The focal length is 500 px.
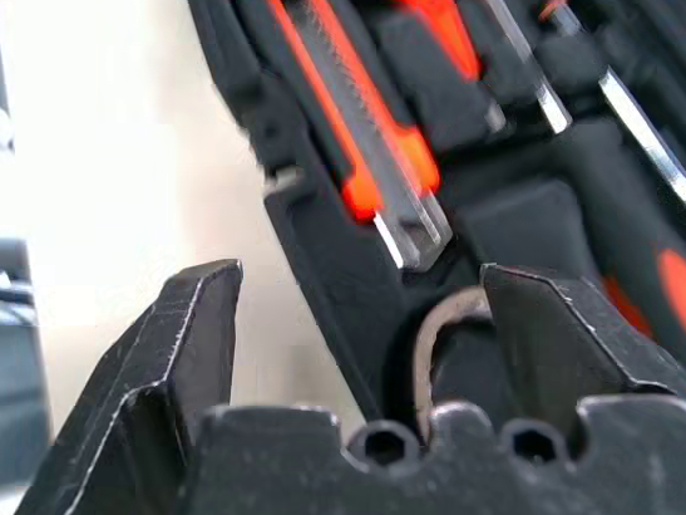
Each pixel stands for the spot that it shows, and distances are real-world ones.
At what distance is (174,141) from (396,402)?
114mm

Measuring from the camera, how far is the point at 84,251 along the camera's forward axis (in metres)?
0.156

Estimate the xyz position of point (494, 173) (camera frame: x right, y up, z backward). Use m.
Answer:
(0.049, 0.027, -0.161)

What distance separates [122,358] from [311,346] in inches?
3.46

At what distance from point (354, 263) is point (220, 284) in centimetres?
5.3

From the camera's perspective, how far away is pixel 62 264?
15.4 centimetres

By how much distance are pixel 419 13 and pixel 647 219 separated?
0.097m

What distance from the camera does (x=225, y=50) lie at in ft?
0.506

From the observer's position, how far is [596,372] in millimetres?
67

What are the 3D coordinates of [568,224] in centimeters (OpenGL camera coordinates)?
(6.4, 0.9, -14.3)

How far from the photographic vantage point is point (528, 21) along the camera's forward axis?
174 mm

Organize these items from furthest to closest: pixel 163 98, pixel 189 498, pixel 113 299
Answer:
pixel 163 98 > pixel 113 299 > pixel 189 498

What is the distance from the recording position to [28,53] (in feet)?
0.589

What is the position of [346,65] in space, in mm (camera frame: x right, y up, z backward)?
(1, 61, -160)

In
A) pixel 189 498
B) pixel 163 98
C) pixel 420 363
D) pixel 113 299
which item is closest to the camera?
pixel 189 498

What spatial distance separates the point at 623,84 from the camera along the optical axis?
0.166 metres

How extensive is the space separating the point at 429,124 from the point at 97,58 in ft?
0.408

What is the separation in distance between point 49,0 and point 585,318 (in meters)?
0.217

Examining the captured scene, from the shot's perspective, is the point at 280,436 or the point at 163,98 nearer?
the point at 280,436

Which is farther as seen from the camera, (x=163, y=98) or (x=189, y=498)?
(x=163, y=98)

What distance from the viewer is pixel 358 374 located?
0.124m

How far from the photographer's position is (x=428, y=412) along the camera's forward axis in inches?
4.81

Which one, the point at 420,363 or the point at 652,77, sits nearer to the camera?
the point at 420,363
